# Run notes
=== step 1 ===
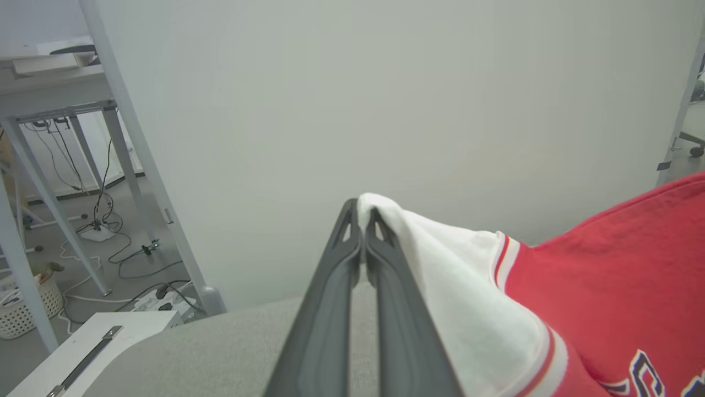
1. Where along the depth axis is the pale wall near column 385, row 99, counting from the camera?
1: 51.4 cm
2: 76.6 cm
1
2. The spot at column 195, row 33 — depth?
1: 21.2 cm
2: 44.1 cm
2
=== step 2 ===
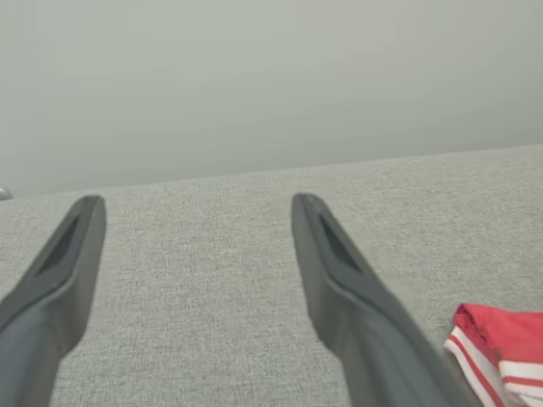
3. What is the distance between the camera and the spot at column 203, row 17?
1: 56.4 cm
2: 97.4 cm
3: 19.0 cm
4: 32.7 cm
1
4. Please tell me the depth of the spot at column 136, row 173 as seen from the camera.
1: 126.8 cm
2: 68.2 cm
2
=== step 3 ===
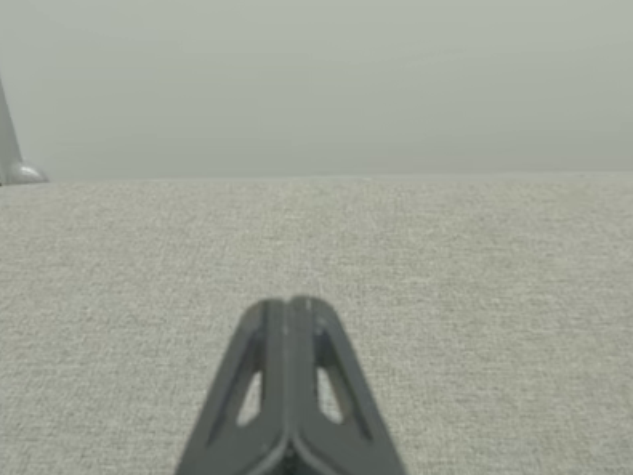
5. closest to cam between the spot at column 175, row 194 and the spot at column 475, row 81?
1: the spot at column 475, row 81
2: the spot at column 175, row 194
2
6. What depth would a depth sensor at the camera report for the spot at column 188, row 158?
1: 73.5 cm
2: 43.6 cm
1
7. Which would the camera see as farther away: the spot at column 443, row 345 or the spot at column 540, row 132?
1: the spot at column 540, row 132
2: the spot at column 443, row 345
1
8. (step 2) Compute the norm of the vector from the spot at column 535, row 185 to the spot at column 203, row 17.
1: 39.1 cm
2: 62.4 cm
1
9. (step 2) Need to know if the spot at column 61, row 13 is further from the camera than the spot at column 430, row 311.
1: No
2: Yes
2
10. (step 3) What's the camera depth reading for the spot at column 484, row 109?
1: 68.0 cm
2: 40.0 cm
1
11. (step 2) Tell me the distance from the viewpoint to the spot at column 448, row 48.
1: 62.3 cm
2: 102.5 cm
1
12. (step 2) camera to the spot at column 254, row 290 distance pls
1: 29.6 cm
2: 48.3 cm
1
